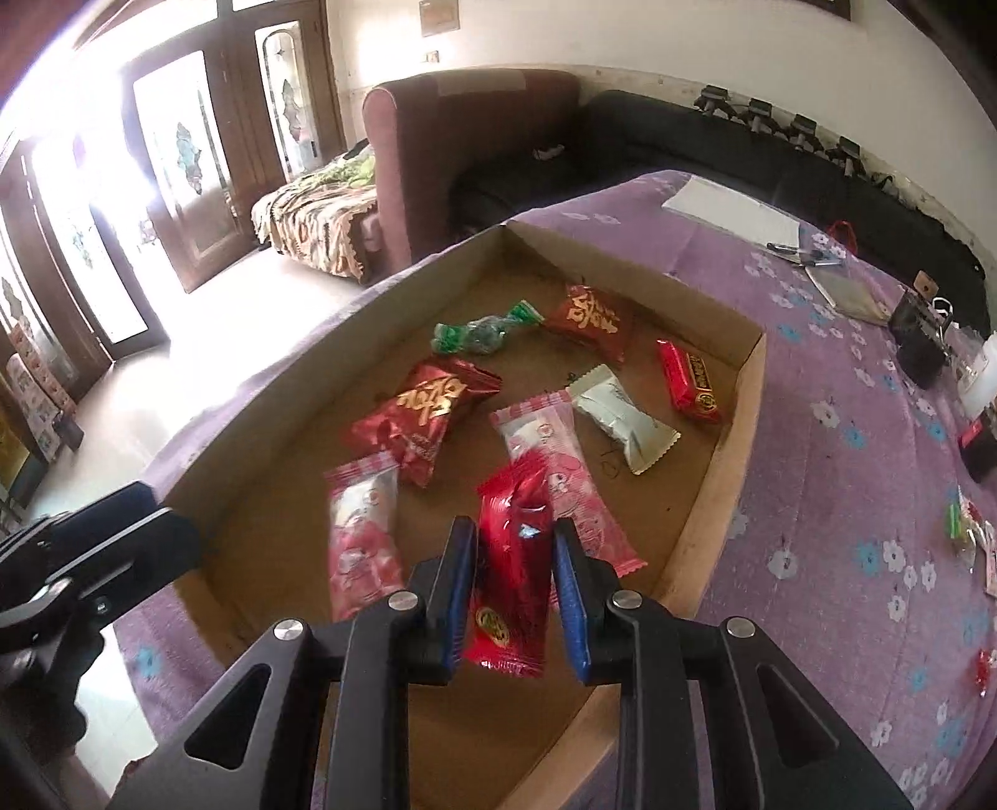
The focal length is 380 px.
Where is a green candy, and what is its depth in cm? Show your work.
Location: (480, 330)
Edge pixels: (432, 347), (543, 317)
Span in the image = √((543 − 432)² + (347 − 317)²) = 115 px
Actual span ≈ 6.9 cm
Distance = focal length × actual span / span in the image = 380 × 6.9 / 115 = 22.8 cm
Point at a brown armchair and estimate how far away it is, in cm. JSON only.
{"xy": [461, 143], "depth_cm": 103.9}
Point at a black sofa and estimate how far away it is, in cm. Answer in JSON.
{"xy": [685, 143], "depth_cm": 100.6}
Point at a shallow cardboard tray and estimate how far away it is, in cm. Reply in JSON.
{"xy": [729, 436], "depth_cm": 17.7}
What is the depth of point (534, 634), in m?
0.099
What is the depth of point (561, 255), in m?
0.255
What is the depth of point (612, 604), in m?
0.075
